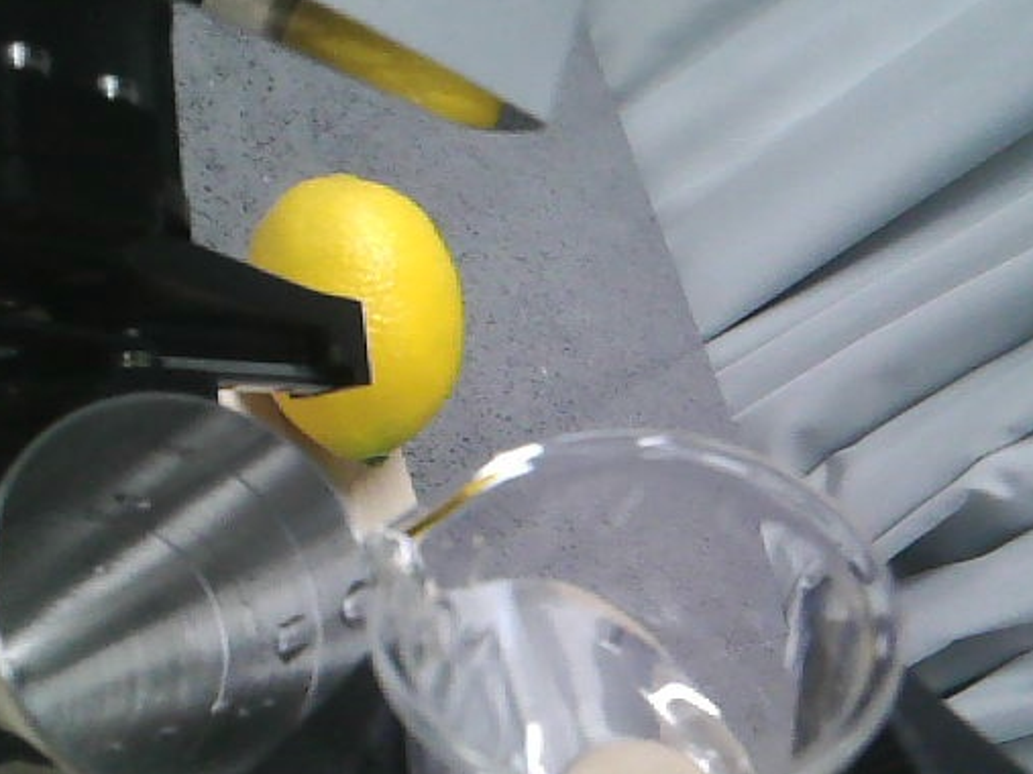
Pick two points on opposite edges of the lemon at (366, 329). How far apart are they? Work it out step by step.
True span ~ 8.2 cm
Edge pixels: (336, 176), (390, 451)
Span in the image = sqrt((390 - 336)**2 + (451 - 176)**2) = 280 px
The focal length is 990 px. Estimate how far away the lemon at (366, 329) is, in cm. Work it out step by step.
Depth = focal length * true span / span in the image = 990 * 8.2 / 280 = 29.0 cm
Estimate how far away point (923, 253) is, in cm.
58.6
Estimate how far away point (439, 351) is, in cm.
29.4
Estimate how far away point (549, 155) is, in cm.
59.3
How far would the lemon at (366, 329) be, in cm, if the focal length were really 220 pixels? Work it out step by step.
Depth = focal length * true span / span in the image = 220 * 8.2 / 280 = 6.4 cm
